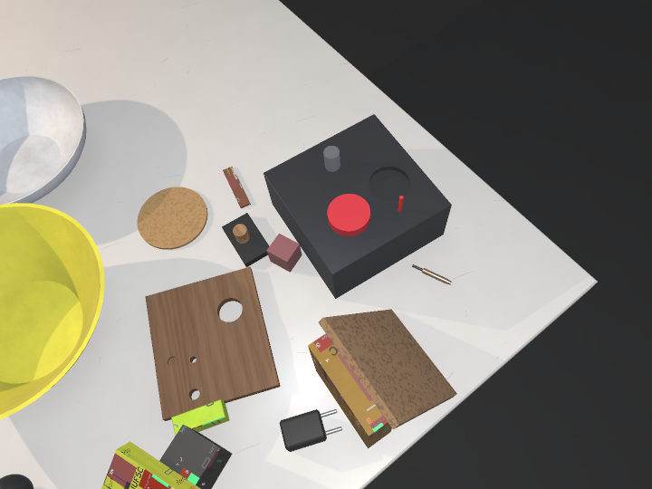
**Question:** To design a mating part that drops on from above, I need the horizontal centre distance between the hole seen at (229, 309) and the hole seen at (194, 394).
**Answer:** 10.5 cm.

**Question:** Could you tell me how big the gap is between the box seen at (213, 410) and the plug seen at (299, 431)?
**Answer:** 5.9 cm.

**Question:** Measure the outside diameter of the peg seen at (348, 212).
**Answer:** 4.9 cm.

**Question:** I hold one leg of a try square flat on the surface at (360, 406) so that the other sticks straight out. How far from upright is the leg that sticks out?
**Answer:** 0°.

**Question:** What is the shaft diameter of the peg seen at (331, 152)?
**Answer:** 1.9 cm.

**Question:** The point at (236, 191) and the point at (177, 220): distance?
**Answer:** 8.8 cm.

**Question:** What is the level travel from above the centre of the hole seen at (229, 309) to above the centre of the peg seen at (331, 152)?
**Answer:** 20.5 cm.

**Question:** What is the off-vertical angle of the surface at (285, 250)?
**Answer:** 90°.

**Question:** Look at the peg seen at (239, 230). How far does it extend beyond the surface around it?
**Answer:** 2.0 cm.

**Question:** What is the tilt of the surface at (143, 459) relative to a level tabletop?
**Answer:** 58°.

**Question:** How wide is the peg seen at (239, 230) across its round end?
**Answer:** 1.8 cm.

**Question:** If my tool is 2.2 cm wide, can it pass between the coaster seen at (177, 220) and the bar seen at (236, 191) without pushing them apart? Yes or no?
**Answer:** Yes.

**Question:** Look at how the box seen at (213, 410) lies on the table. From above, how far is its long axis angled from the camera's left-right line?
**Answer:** 19°.

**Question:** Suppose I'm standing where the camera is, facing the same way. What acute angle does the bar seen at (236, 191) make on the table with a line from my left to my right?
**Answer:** 64°.

